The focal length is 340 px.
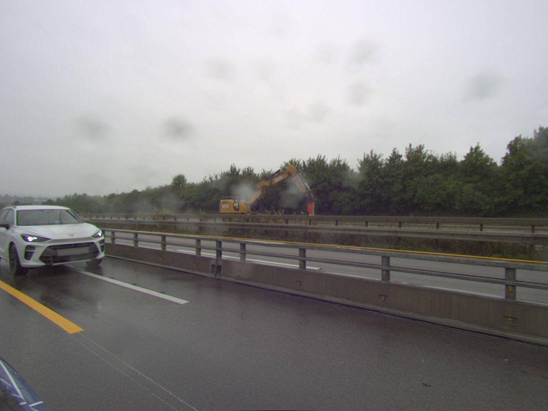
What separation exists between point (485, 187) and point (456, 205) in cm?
306

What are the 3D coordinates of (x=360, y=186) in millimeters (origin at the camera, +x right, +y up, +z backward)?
(10354, 2218, -40382)

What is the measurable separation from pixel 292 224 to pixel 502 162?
2501 centimetres

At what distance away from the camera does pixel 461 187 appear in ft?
108

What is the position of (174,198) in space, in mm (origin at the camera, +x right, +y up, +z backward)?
(-18742, 1262, -64740)

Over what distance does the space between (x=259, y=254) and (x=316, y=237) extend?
14.6 feet

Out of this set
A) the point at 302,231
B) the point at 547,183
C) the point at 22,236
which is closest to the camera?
the point at 22,236

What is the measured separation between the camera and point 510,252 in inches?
406

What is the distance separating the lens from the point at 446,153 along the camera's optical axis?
36.3 meters

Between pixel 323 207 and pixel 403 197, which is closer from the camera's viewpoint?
pixel 403 197

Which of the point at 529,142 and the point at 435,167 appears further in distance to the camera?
the point at 435,167

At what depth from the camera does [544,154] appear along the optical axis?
28190 mm

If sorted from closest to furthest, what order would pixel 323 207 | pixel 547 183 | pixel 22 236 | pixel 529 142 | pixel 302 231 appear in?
pixel 22 236, pixel 302 231, pixel 547 183, pixel 529 142, pixel 323 207

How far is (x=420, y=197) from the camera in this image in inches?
1371

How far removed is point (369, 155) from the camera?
39.9 metres

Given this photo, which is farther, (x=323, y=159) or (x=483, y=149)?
(x=323, y=159)

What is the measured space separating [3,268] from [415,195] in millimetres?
35348

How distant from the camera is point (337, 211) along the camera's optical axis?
41336 millimetres

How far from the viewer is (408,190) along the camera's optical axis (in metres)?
36.5

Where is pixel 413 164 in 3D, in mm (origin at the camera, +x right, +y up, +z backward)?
(14966, 4281, -36440)

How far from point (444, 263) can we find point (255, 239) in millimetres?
9605

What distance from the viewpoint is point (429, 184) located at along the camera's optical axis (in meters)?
34.6

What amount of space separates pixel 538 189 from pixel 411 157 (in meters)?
12.4
